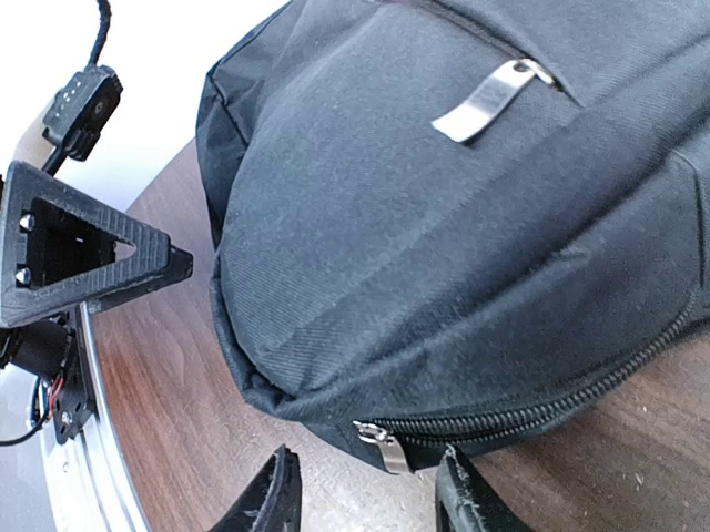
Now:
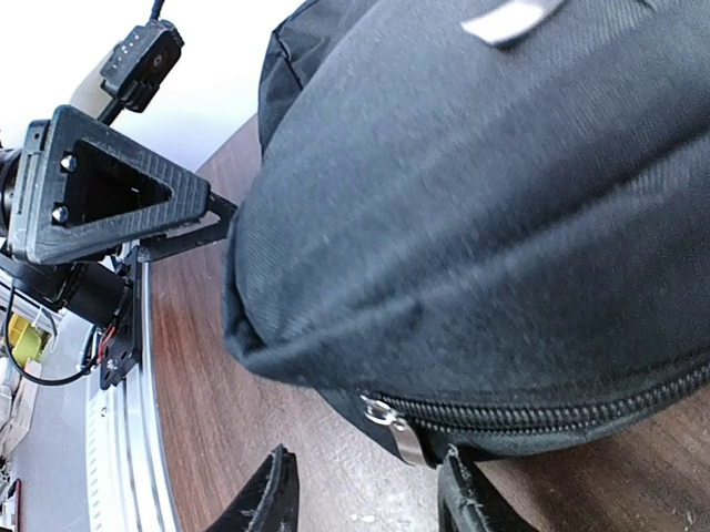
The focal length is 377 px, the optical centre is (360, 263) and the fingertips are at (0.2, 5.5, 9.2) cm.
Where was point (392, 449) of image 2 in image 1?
[376, 463]
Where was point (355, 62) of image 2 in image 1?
[314, 127]
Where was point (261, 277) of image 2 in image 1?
[268, 336]
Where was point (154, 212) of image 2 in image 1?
[118, 268]
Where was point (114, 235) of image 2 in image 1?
[81, 294]
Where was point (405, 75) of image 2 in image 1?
[373, 152]
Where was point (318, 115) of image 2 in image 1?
[284, 178]
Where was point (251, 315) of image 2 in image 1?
[265, 370]
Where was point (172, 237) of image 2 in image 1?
[129, 289]
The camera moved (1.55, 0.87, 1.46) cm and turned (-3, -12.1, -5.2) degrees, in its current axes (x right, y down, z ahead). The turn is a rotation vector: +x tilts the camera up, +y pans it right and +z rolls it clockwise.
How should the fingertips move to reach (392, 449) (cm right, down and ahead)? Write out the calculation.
Match in image 1: (376, 463)
Lens distortion: noticeable, but triangulation still works here
Corrected for the turn = (376, 463) rotated by (3, 12.1, 5.2) degrees = (438, 447)
Disparity in x = 438 - 392 = 46 px
Pixels from centre = 438 - 360 = 78 px
Depth = (focal length * move right - pixels from centre * move ahead) / disparity = (377 * 1.55 - 78 * 1.46) / 46 = (584.35 - 113.88) / 46 = 470.47 / 46 = 10.2 cm
Right of the camera: about 0.9 cm
Down from the camera: about 5.5 cm
From the fingertips = (right, down, depth) - fingertips = (0.9, 5.5, 10.2) - (0.2, 5.5, 9.2) = (0.7, 0.0, 1.0) cm
Between the fingers? maybe
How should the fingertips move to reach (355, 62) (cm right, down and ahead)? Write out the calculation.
Match in image 1: (314, 127)
Lens distortion: noticeable, but triangulation still works here
Corrected for the turn = (314, 127) rotated by (3, 12.1, 5.2) degrees = (407, 104)
Disparity in x = 407 - 355 = 52 px
Pixels from centre = 407 - 360 = 47 px
Depth = (focal length * move right - pixels from centre * move ahead) / disparity = (377 * 1.55 - 47 * 1.46) / 52 = (584.35 - 68.62) / 52 = 515.73 / 52 = 9.9 cm
Right of the camera: about -0.1 cm
Down from the camera: about -5.9 cm
From the fingertips = (right, down, depth) - fingertips = (-0.1, -5.9, 9.9) - (0.2, 5.5, 9.2) = (-0.3, -11.4, 0.7) cm
Between the fingers? no
